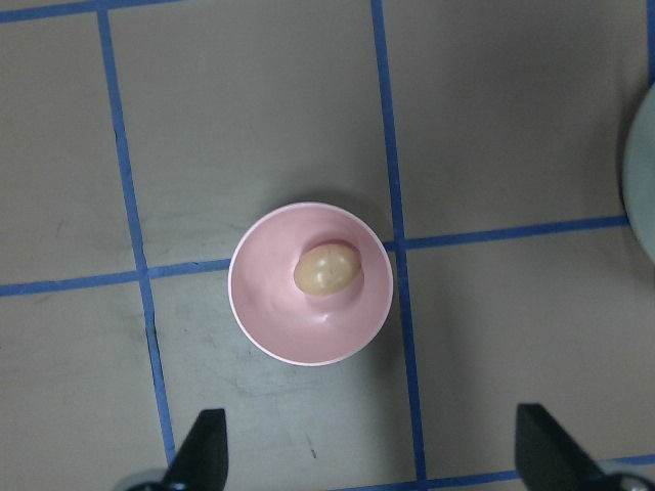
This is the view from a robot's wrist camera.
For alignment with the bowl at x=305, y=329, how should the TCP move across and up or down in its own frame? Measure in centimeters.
Move 3.5 cm left and 4.6 cm down.
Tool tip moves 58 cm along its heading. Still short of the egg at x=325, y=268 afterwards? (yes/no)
No.
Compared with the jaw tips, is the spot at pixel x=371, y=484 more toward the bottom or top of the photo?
The spot at pixel x=371, y=484 is closer to the bottom edge than the jaw tips.
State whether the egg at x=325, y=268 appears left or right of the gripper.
Hmm, left.
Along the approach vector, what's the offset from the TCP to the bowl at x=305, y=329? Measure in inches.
The bowl at x=305, y=329 is 10.5 in ahead.
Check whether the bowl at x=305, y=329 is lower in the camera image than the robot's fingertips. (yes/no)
No.
